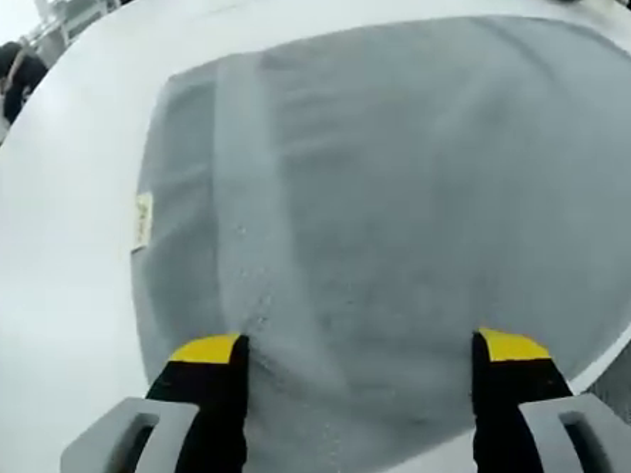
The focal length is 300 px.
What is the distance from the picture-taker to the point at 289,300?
0.461ft

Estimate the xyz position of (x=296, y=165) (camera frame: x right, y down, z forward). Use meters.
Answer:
(-0.012, -0.042, 0.177)

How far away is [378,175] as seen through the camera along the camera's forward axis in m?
0.166

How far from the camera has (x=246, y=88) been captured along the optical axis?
224mm

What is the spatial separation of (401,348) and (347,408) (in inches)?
1.41

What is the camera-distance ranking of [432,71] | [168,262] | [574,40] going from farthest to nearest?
[574,40] → [432,71] → [168,262]

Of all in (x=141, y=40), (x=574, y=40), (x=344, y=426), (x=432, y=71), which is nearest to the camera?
(x=344, y=426)

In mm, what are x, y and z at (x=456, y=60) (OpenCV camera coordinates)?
(124, -157, 215)

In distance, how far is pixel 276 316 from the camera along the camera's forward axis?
13.8 cm

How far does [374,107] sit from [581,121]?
18.6 centimetres

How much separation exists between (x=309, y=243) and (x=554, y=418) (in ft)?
0.425

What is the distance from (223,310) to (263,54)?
236mm

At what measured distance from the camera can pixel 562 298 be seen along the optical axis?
0.115 m

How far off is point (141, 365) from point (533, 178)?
0.255 metres

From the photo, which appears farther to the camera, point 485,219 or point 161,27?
point 161,27

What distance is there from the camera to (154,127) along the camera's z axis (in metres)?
0.221

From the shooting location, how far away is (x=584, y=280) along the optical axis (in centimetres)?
11.6

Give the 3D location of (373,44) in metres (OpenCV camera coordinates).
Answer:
(0.050, -0.179, 0.238)

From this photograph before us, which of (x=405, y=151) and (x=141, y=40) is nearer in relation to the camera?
(x=405, y=151)

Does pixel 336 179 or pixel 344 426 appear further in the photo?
pixel 336 179

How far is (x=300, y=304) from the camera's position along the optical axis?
139mm

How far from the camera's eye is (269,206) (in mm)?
166

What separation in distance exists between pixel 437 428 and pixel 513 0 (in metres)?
0.610
